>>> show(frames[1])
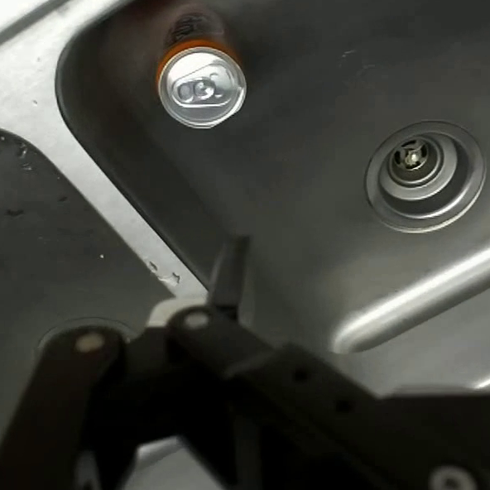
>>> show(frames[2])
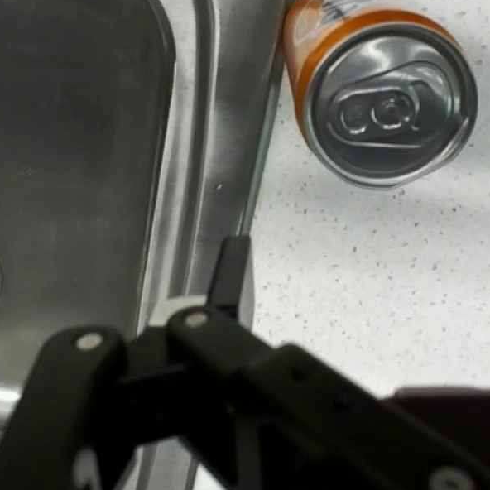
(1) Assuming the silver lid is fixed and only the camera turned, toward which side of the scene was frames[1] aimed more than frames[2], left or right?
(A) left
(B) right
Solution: (B) right
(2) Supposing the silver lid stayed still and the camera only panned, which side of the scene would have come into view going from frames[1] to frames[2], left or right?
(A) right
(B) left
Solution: (B) left
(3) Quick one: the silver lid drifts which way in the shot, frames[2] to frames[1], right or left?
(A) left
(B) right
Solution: (A) left
